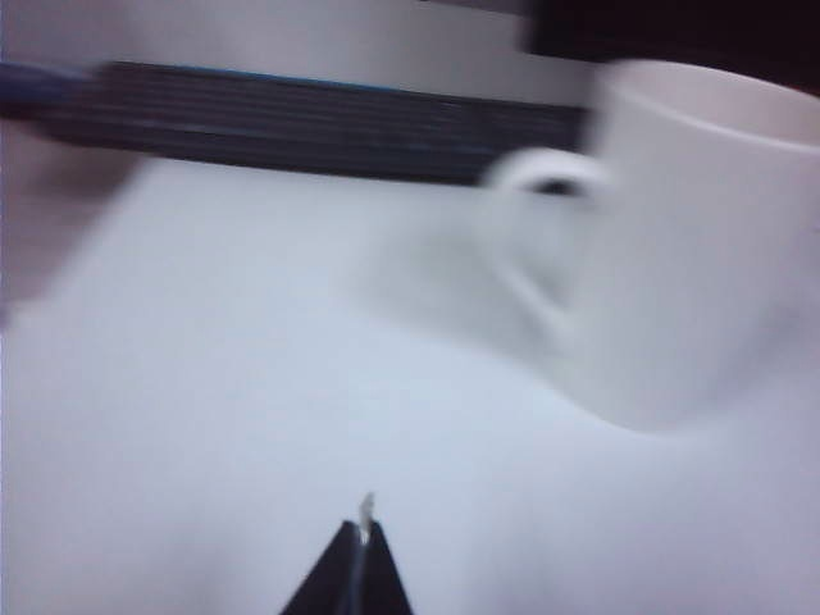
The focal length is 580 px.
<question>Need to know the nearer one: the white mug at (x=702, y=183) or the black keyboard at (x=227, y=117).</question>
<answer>the white mug</answer>
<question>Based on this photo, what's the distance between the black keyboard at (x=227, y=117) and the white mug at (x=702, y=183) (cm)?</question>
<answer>30.8 cm</answer>
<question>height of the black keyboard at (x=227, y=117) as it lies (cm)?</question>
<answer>2.5 cm</answer>
